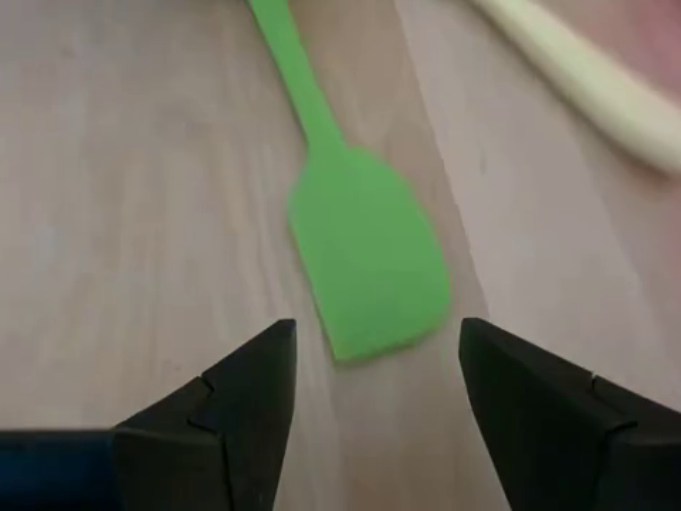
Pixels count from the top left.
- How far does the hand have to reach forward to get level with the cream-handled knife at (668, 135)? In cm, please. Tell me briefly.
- 4.8 centimetres forward.
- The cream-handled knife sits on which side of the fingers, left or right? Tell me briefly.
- Right, as far as I can tell.
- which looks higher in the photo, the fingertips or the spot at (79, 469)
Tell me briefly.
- The fingertips are higher in the photo.
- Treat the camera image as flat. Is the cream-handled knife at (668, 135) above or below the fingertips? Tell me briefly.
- The cream-handled knife at (668, 135) appears above the fingertips in the camera image.
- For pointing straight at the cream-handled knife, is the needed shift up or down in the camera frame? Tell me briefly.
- The answer is up.
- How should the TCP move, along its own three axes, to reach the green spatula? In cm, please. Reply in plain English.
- 0.0 centimetres to the left, 0.9 centimetres up and 3.4 centimetres forward to reach the green spatula.
